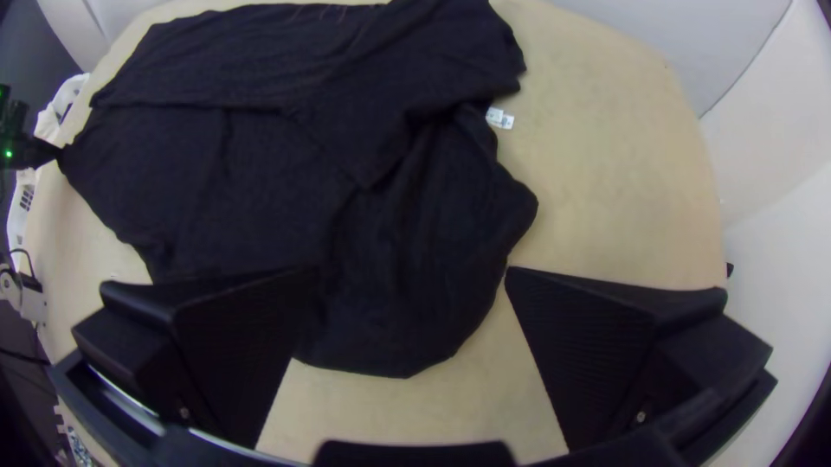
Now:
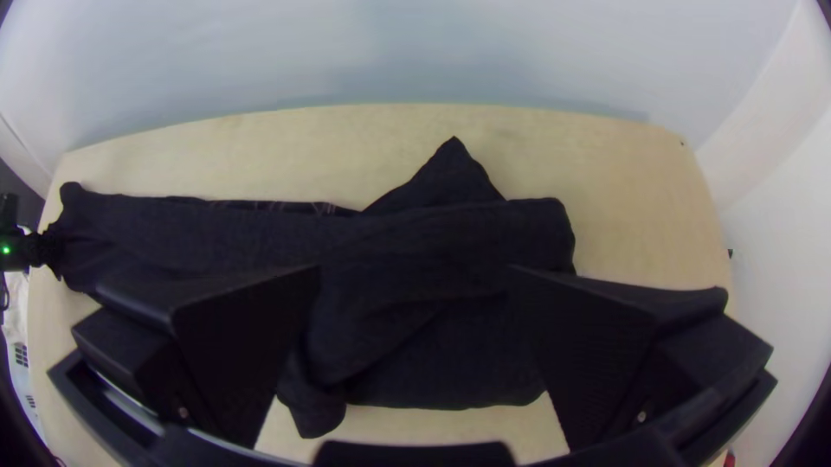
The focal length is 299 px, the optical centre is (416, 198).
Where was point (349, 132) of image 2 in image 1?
out of view
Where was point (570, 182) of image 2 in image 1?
[554, 36]
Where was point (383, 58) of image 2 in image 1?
out of view
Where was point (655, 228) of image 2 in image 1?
[626, 87]
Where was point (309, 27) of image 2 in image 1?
out of view
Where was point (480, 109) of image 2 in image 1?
out of view
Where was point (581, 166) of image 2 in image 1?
[565, 33]
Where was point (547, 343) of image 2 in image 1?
on the gripper
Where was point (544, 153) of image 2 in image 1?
[536, 19]
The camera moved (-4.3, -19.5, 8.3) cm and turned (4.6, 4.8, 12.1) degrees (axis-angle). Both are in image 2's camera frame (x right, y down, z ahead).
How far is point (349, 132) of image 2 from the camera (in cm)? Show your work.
In image 1: out of view, so can't triangulate
Depth ≈ 27.8 cm
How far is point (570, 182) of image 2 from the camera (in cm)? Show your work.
In image 1: (554, 36)
Lens distortion: too large to triangulate
Depth ≈ 25.6 cm
